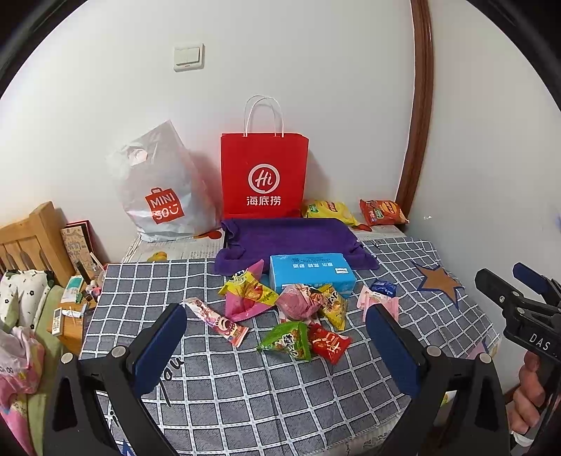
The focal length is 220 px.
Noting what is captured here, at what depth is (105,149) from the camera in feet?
1.59

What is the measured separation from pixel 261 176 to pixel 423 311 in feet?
1.67

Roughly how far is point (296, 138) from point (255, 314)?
428 millimetres

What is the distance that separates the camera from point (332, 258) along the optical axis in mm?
425

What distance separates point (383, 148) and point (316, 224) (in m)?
0.40

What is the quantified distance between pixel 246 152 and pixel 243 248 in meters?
0.24

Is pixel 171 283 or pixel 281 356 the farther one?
pixel 171 283

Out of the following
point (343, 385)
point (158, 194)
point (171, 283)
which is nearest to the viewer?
point (343, 385)

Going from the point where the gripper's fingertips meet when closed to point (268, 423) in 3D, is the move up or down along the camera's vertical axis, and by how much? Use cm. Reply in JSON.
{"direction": "down", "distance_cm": 19.7}

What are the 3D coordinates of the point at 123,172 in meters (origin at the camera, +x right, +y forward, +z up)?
(-0.378, 0.412, 0.177)

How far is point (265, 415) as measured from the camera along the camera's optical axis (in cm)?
21.7

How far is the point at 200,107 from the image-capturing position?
49.9cm

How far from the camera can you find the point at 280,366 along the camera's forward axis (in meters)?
0.28

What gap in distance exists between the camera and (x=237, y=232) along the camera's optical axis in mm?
595

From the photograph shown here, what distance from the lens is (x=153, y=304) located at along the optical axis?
360 mm

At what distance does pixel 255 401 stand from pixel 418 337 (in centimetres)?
31.1

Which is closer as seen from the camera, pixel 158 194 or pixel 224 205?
pixel 158 194

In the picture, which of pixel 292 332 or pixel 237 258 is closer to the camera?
pixel 292 332

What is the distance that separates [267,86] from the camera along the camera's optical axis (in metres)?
0.50

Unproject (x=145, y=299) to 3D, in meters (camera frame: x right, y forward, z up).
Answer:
(-0.265, 0.368, -0.111)

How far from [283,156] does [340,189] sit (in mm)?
299

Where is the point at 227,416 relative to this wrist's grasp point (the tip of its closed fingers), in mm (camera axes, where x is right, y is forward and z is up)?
(-65, 81, -192)

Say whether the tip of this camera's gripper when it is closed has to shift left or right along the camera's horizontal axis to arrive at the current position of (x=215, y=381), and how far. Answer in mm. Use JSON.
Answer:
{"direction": "left", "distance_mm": 87}

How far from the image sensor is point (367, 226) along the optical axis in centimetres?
70.6

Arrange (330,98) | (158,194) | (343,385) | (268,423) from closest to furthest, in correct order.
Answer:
(268,423)
(343,385)
(158,194)
(330,98)

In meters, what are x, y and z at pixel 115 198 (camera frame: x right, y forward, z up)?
(-0.561, 0.584, 0.159)

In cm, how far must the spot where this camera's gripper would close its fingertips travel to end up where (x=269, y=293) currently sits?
24.2
